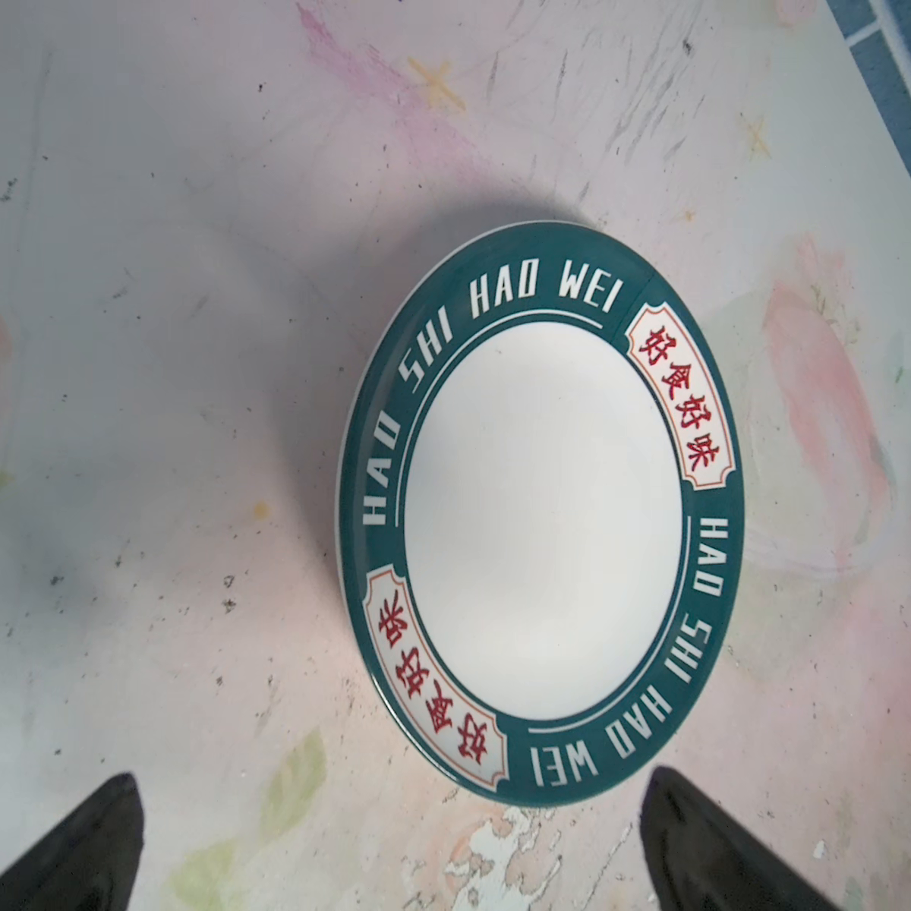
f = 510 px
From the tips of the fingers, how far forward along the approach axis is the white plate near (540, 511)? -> 10.8 cm.
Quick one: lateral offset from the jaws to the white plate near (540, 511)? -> Roughly 5.9 cm right for the white plate near (540, 511).
